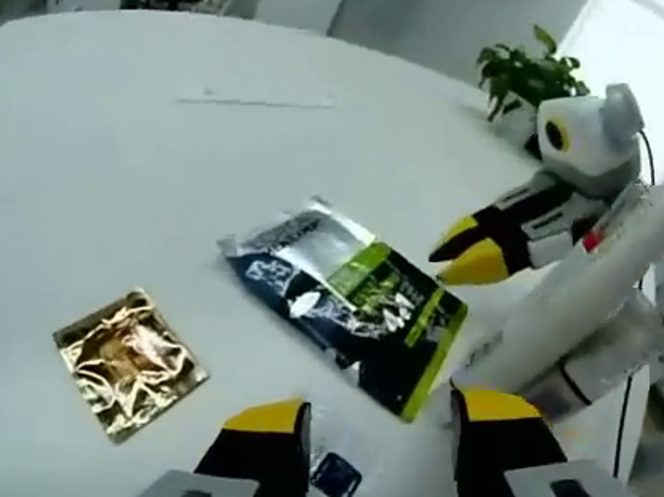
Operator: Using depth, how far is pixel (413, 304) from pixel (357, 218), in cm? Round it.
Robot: Straight line: 9 centimetres.
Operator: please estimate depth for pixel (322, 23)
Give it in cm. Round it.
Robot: About 246 centimetres.
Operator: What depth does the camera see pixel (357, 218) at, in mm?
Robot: 294 millimetres or so.
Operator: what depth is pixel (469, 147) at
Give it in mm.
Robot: About 588 millimetres.
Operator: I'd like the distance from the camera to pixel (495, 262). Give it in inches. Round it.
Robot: Its depth is about 8 inches.
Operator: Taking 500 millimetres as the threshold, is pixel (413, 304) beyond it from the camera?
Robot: Nope.
